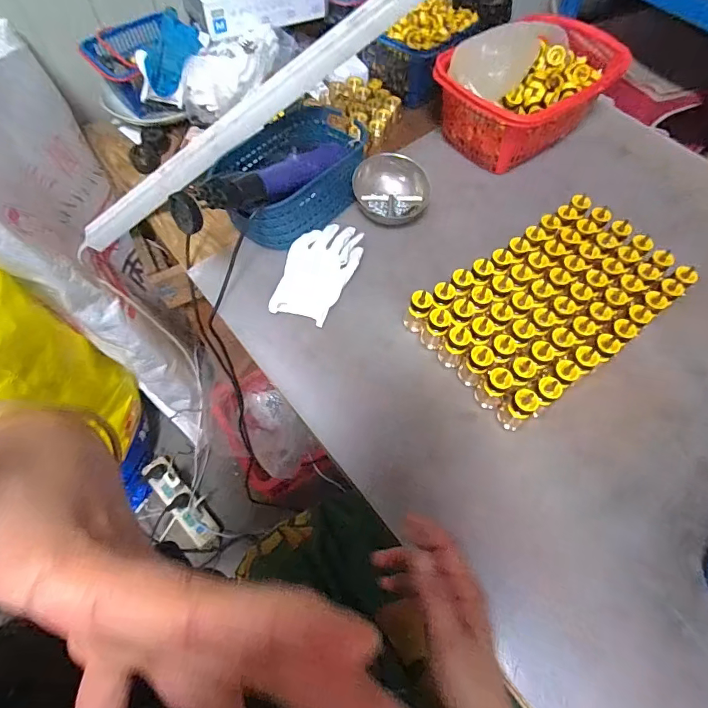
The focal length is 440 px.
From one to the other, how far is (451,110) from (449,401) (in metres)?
0.45

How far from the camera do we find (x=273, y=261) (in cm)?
59.1

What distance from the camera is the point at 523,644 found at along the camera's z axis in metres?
0.43

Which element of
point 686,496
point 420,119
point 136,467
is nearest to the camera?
point 686,496

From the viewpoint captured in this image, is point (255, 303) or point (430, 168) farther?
point (430, 168)

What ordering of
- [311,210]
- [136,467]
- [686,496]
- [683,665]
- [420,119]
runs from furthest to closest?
[136,467]
[420,119]
[311,210]
[686,496]
[683,665]

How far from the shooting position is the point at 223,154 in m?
0.58

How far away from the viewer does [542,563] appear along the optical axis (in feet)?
1.48

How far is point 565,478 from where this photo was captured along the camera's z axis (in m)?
0.48

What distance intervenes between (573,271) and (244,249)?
0.43 metres

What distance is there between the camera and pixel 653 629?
0.43 meters

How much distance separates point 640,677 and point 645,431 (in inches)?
9.26

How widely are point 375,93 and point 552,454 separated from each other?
0.65 metres

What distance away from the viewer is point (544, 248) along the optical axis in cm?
58.5

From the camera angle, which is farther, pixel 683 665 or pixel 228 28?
pixel 228 28

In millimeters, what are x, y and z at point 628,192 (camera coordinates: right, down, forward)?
(425, -251, 677)

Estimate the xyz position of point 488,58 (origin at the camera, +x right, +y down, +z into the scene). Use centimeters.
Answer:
(17.9, -39.5, 57.5)

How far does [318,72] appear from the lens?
1.891ft

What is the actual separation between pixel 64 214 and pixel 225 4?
1.437 feet

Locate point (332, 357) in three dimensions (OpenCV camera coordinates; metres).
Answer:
(-0.026, 0.003, 0.558)

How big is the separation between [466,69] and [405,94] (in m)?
0.18

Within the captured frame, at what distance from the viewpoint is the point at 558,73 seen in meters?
0.65
